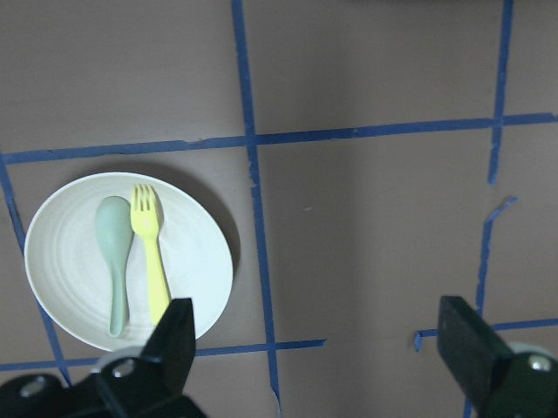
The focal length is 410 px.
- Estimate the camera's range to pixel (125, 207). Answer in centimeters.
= 39.9
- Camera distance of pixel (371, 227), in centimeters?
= 42.1
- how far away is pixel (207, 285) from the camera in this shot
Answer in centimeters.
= 42.5
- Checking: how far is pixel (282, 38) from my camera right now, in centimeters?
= 35.7
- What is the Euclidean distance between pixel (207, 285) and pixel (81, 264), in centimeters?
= 13.2
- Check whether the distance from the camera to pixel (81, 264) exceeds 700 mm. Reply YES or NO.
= NO
